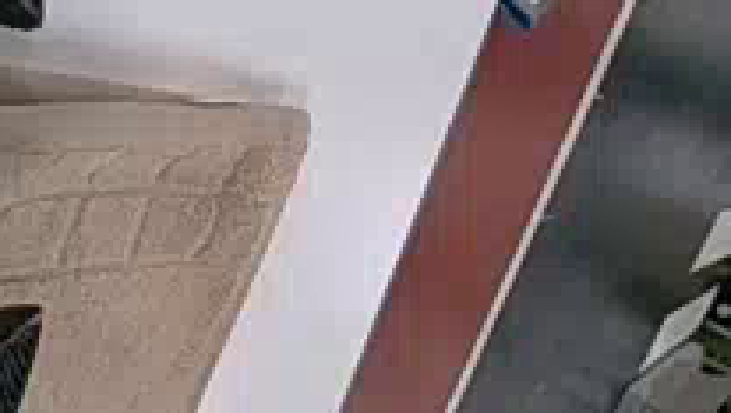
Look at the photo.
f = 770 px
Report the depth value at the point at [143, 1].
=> 26 cm
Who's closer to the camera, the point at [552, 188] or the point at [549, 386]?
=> the point at [552, 188]
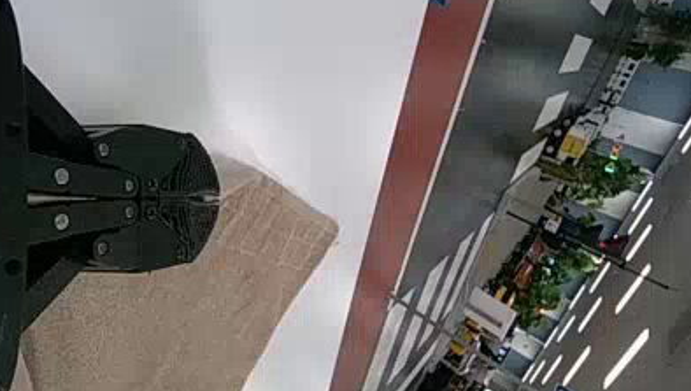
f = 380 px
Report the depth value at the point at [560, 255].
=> 1249 cm
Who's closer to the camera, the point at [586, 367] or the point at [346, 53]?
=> the point at [346, 53]
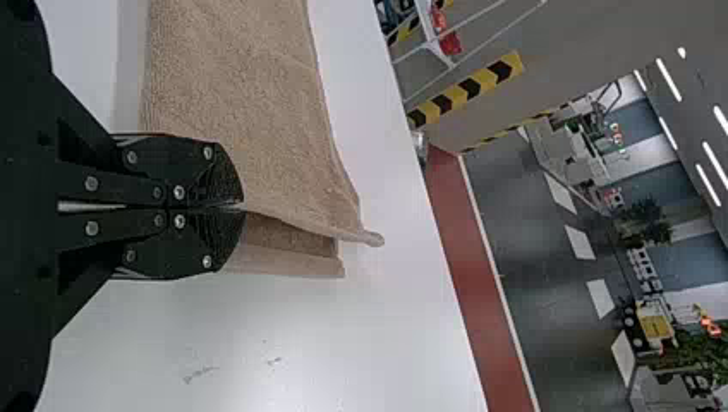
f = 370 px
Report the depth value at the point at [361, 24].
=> 54 cm
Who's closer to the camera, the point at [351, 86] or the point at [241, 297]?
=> the point at [241, 297]
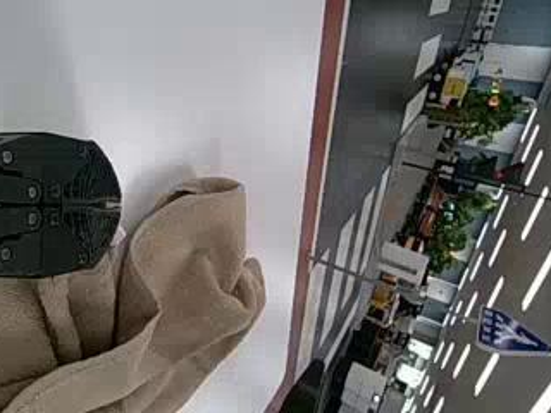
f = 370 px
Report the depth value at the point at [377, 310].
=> 916 cm
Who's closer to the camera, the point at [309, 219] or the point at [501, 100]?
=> the point at [309, 219]
